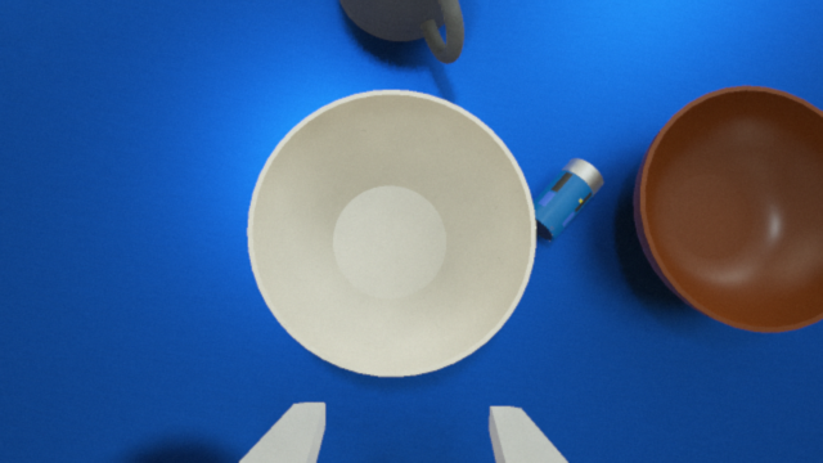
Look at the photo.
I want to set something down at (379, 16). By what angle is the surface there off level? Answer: 87 deg
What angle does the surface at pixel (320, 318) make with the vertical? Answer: 26 deg
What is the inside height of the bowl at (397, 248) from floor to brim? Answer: 0.070 m
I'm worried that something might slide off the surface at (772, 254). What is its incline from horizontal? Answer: 34 deg
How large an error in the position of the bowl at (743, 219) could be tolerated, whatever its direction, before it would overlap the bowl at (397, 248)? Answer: 0.074 m
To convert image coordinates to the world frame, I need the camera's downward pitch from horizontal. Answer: 82 deg
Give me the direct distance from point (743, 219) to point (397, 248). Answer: 0.236 m
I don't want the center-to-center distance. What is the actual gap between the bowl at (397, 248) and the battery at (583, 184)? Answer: 0.031 m
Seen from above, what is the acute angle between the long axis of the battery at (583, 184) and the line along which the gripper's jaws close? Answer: 48 deg
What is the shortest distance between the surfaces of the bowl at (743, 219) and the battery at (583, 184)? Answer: 0.019 m
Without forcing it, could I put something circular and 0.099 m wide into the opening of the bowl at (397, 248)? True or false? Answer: true
